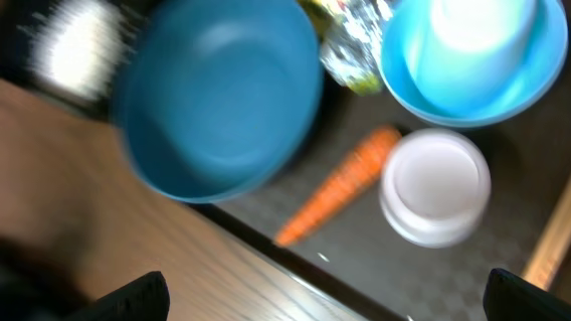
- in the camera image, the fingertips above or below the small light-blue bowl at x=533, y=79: below
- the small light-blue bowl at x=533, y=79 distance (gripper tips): 213 millimeters
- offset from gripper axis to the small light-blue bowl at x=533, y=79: 142 millimeters to the right, 42 millimeters up
